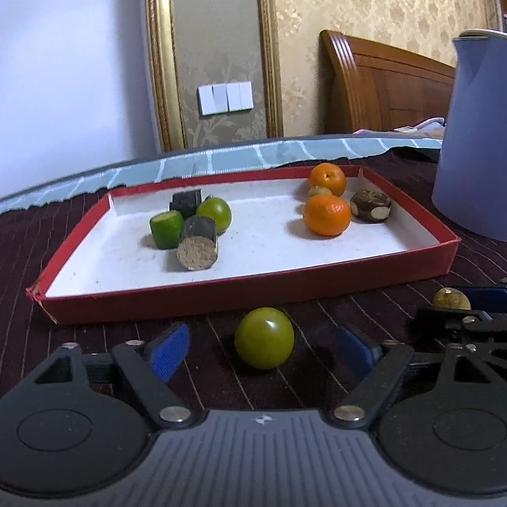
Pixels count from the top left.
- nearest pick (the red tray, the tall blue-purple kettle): red tray
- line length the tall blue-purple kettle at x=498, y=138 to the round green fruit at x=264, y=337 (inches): 11.6
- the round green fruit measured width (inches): 1.3
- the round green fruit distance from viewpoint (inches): 5.8
